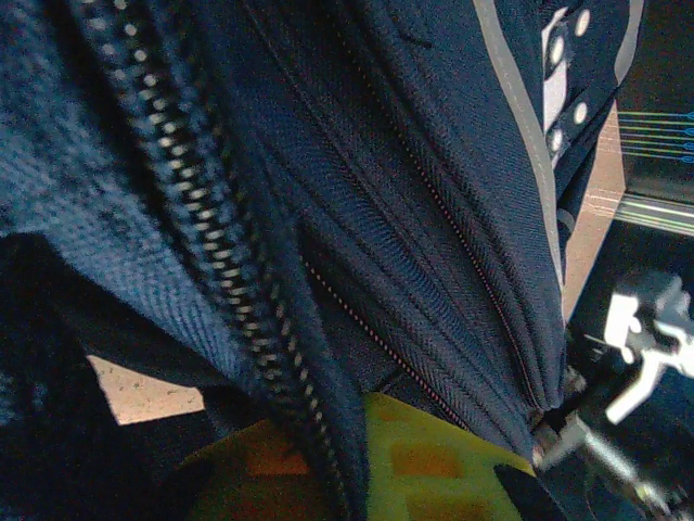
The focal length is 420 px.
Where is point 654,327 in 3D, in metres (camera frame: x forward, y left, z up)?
(0.227, -0.167, -0.036)

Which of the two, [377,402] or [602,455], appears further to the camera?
[602,455]

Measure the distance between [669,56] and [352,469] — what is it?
58.3 centimetres

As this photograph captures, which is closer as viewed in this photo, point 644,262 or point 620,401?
point 620,401

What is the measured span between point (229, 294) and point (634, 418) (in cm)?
28.7

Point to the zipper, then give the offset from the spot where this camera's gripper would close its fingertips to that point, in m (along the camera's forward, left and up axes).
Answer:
[195, 206], offset (-0.036, 0.022, 0.041)

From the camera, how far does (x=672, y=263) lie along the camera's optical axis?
734mm

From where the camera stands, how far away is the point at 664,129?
0.568 m

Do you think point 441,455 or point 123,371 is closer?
point 441,455

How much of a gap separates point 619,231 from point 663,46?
426 mm

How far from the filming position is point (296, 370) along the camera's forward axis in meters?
0.065

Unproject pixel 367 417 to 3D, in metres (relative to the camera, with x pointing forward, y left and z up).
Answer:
(0.076, -0.004, -0.028)

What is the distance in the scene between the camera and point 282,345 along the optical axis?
6.4 centimetres

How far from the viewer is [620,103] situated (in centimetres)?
55.6

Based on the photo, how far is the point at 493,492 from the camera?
0.055m

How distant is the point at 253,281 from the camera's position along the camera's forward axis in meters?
0.061

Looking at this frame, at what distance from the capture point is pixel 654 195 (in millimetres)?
747

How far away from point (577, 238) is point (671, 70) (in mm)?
244
